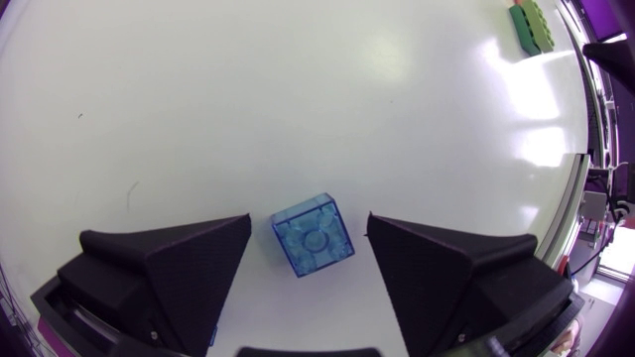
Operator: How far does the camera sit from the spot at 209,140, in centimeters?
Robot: 11.1 cm.
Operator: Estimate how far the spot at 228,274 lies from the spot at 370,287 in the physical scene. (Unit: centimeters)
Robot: 9.0 cm.
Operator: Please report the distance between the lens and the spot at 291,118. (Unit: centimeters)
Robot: 11.6 cm.
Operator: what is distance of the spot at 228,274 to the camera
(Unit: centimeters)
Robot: 8.6 cm.
